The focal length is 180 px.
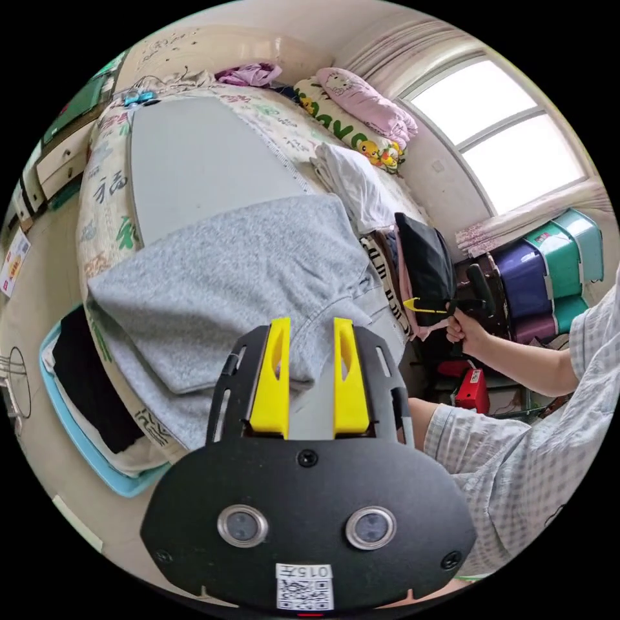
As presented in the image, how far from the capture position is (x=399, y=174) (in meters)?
1.041

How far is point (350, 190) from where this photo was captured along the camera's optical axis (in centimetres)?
46.9

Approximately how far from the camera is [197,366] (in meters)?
0.212

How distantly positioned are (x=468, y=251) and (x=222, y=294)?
141.2cm

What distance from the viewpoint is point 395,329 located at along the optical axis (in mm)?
468

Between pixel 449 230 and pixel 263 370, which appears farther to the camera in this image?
pixel 449 230

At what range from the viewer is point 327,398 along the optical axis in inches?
12.05

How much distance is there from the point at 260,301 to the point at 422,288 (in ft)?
1.429

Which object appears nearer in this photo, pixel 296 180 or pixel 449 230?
pixel 296 180

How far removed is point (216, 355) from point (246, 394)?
18.6cm

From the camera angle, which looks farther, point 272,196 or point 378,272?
point 378,272

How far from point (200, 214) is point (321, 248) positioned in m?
0.243

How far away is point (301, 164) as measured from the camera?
45.5 cm

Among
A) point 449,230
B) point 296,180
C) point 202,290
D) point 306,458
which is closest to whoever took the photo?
point 306,458

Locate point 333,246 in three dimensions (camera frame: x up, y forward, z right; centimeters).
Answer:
(14.5, 36.1, 4.6)

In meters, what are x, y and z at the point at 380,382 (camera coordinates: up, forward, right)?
(-0.030, 0.076, 0.031)

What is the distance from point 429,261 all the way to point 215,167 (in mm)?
612

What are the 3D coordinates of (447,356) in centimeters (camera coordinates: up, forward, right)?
(-26.1, 96.5, 88.1)

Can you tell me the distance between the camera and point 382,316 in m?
0.443

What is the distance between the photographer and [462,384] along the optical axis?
730 mm

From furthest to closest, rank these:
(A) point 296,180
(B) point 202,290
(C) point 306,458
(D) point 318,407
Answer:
(A) point 296,180, (D) point 318,407, (B) point 202,290, (C) point 306,458

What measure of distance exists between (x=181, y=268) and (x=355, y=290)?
0.331 m

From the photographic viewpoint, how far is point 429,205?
1042mm
